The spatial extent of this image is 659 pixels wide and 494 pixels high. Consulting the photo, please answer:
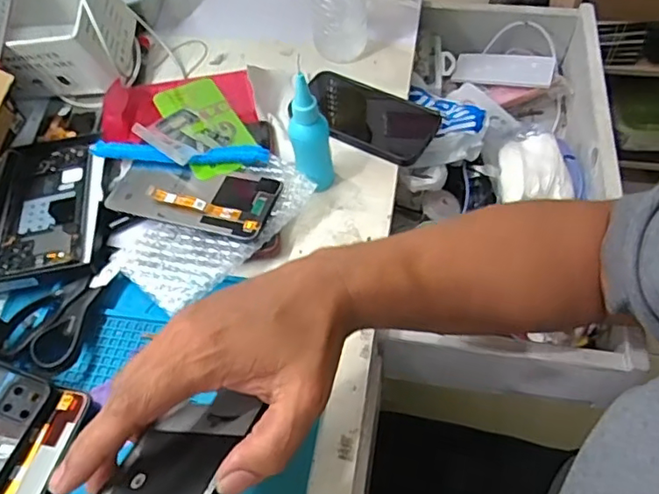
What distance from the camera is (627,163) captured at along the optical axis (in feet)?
4.343

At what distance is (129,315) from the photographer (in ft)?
1.581

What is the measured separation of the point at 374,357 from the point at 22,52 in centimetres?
46.0

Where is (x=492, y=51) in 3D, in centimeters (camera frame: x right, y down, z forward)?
(21.2, -25.6, 74.9)

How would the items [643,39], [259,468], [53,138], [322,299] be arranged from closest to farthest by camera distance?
[259,468], [322,299], [53,138], [643,39]

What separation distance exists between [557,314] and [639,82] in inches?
39.77

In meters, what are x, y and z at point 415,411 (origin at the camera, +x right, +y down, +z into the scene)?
(0.100, 0.191, 0.667)

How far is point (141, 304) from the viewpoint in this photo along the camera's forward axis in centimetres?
48.3

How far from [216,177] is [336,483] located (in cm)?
29.3

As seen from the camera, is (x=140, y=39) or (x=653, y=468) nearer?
(x=653, y=468)

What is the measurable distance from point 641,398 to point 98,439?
28.2 cm

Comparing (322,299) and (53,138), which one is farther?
(53,138)

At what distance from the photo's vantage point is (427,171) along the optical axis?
23.52 inches

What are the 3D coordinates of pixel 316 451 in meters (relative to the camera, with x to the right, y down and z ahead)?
(-0.009, 0.145, 0.407)

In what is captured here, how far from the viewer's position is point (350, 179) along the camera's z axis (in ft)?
1.802

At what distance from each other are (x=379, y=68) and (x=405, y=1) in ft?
0.389

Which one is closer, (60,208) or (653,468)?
(653,468)

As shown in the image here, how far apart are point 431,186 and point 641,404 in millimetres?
315

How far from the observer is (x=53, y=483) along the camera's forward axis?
27.3cm

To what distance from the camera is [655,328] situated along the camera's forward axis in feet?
1.159

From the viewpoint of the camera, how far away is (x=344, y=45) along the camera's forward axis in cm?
64.5

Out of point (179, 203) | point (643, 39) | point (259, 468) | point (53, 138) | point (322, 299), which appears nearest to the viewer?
point (259, 468)

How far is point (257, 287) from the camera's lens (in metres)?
0.330
